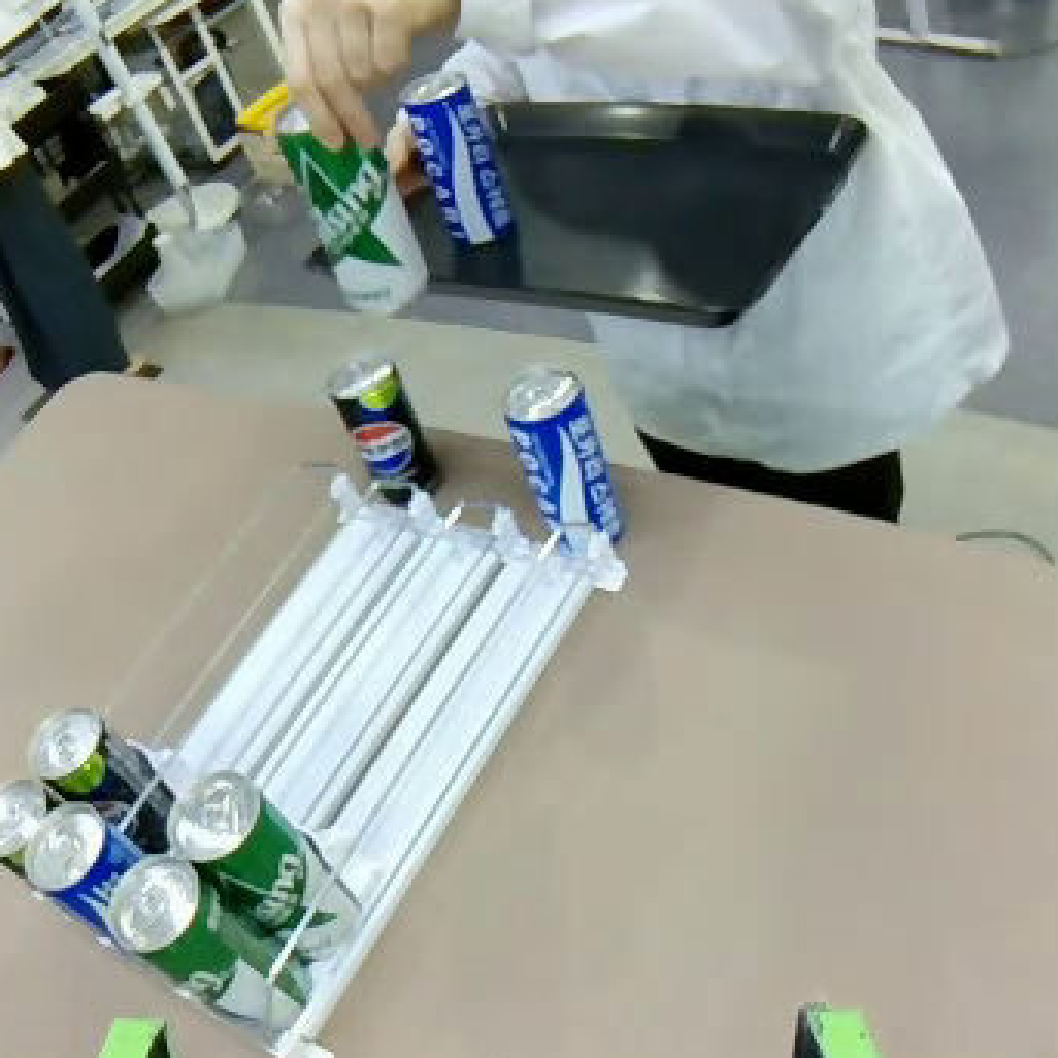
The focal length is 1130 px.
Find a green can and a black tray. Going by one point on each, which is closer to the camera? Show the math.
Green can: at (224, 827), depth: about 53.7 cm
Black tray: at (657, 208), depth: about 78.1 cm
Depths: 53.7 < 78.1
Closer to the camera: green can
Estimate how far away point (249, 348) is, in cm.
275.4
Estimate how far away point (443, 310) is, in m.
2.616
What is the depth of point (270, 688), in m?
0.770
